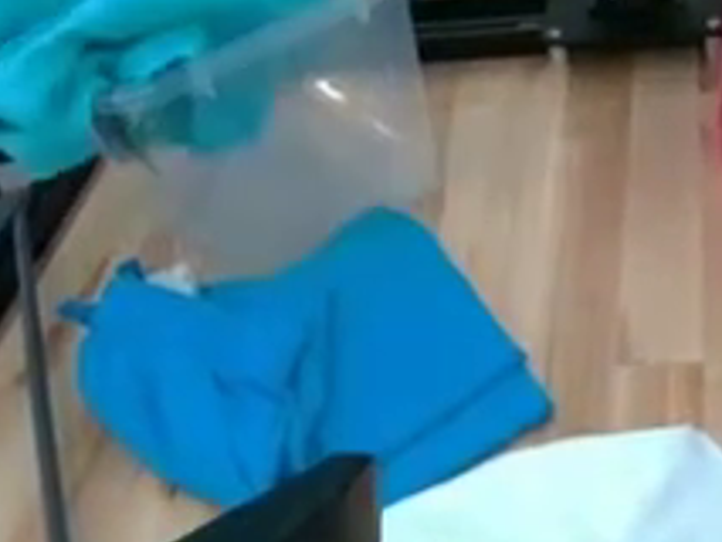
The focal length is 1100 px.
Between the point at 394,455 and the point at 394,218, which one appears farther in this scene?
the point at 394,218

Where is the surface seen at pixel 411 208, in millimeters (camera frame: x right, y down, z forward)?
(32, -37, 669)

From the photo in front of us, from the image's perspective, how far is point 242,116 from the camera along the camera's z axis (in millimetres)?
584

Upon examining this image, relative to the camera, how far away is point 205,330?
0.576 metres

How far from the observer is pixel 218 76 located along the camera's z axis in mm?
561

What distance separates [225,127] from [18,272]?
0.189 m

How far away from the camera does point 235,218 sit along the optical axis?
61.2cm

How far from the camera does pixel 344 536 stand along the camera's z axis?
96mm

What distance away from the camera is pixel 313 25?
1.874 ft

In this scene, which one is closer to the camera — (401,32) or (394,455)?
(394,455)

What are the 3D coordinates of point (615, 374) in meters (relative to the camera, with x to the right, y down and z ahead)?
(0.127, 0.052, 0.540)

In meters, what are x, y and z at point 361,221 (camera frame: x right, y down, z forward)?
(0.003, -0.028, 0.640)

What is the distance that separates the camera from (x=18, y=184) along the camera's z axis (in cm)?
78.8

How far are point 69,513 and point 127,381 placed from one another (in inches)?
2.68

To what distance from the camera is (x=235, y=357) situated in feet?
1.835

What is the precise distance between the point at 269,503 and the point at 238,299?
1.680 feet

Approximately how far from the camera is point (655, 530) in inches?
17.21

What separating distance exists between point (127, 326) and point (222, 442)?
0.095 metres

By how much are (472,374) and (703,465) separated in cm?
13.3

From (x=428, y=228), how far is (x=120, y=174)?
0.758ft
